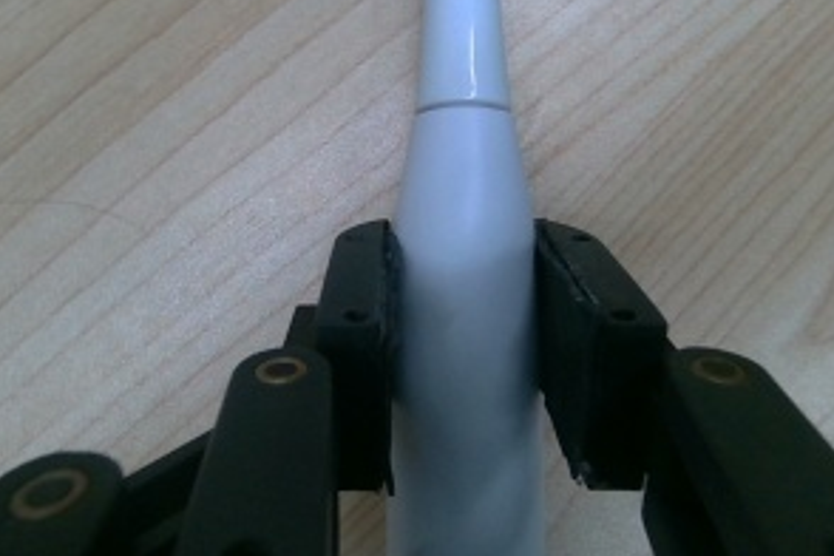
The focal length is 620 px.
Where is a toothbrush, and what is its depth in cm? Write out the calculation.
Location: (466, 503)
Endpoints: (398, 238), (531, 238)
Apparent span = 531 − 398 = 133 px
Actual span ≈ 1.9 cm
Distance from the camera = focal length × actual span ÷ apparent span = 620 × 1.9 ÷ 133 = 8.9 cm
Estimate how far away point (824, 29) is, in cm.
11.3
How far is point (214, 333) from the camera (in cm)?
11.3
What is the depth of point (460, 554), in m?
0.09
